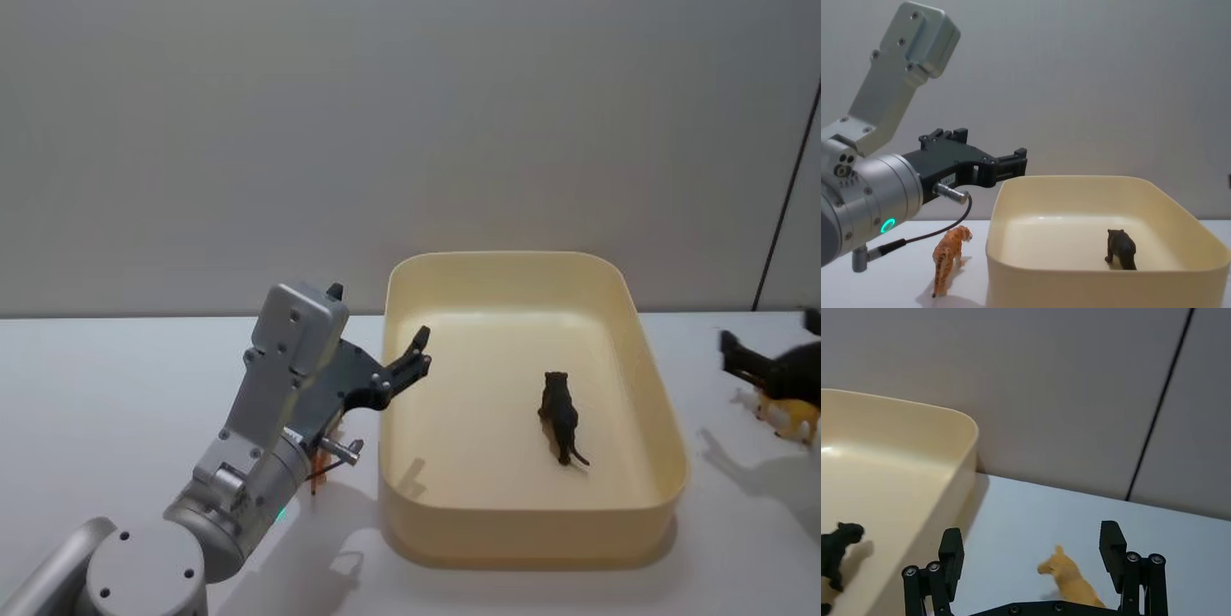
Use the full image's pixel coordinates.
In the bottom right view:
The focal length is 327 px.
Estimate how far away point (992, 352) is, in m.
0.301
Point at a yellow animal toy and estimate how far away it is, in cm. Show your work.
Position in the image: (1071, 581)
Edge pixels: (1058, 594), (1082, 575)
Size in the image = sqrt((1082 - 1058)^2 + (594 - 575)^2) = 31 px
True size: about 2.3 cm
Depth = focal length * true size / size in the image = 327 * 2.3 / 31 = 24.3 cm
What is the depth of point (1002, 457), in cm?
38.0
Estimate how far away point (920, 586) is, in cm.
14.2
